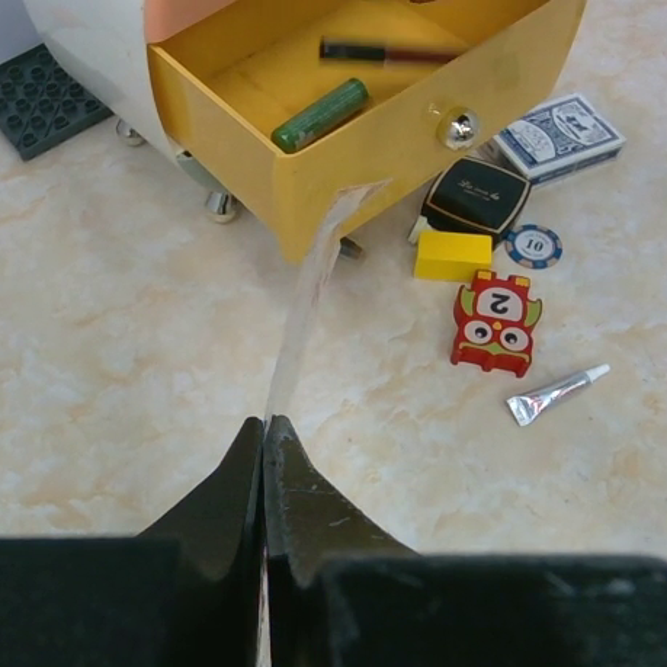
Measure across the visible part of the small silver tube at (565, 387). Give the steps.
Real span ≈ 7.1 cm
Edge pixels: (512, 414), (609, 366)
Span in the image = √((609 − 512)² + (414 − 366)²) = 108 px
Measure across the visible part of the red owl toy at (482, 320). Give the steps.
Real span ≈ 5.0 cm
Edge pixels: (455, 315), (532, 329)
Span in the image = √((532 − 455)² + (329 − 315)²) = 78 px
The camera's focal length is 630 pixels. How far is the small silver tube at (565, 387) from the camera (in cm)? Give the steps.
Depth = focal length × real span ÷ span in the image = 630 × 7.1 ÷ 108 = 41.4 cm
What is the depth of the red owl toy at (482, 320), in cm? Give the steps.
Depth = focal length × real span ÷ span in the image = 630 × 5.0 ÷ 78 = 40.4 cm
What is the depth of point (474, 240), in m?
0.440
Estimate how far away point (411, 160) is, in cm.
34.4
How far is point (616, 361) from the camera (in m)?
0.411
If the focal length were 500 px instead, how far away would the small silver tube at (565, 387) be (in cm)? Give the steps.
Depth = focal length × real span ÷ span in the image = 500 × 7.1 ÷ 108 = 32.9 cm
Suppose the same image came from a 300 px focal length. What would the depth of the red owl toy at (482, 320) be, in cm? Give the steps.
Depth = focal length × real span ÷ span in the image = 300 × 5.0 ÷ 78 = 19.2 cm
